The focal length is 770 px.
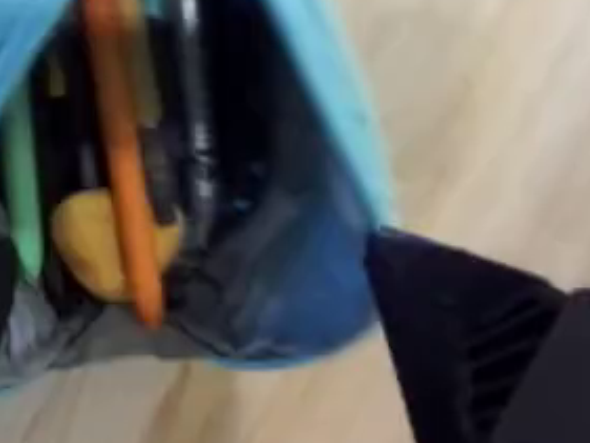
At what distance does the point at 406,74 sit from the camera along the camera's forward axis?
0.314 m

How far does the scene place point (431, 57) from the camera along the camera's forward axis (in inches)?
12.48

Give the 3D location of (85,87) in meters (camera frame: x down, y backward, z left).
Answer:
(-0.041, -0.228, 0.064)

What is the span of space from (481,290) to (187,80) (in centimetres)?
11.2

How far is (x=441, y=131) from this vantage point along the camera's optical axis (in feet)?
1.083

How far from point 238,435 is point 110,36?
18.6cm

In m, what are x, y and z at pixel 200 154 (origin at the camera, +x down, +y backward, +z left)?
(-0.021, -0.234, 0.029)

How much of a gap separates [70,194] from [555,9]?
219 mm

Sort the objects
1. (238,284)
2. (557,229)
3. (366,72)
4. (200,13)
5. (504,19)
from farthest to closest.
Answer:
(557,229) → (504,19) → (366,72) → (238,284) → (200,13)

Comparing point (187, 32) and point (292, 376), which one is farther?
point (292, 376)

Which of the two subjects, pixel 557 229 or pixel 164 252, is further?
pixel 557 229

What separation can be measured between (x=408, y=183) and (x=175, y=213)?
124 millimetres

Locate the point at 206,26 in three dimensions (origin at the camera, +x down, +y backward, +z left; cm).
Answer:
(-5.8, -22.3, 2.6)

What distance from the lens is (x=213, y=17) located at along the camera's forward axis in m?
0.224

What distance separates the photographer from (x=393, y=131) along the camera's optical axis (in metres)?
0.320

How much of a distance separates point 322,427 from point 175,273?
130 millimetres

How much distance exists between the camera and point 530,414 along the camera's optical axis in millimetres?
121

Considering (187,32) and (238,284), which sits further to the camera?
(238,284)

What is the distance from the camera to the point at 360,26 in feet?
0.980

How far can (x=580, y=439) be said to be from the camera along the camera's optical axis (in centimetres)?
11.7

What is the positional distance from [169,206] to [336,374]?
13.9 cm

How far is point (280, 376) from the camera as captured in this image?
1.087 feet

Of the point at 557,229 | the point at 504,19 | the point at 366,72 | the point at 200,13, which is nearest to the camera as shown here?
the point at 200,13
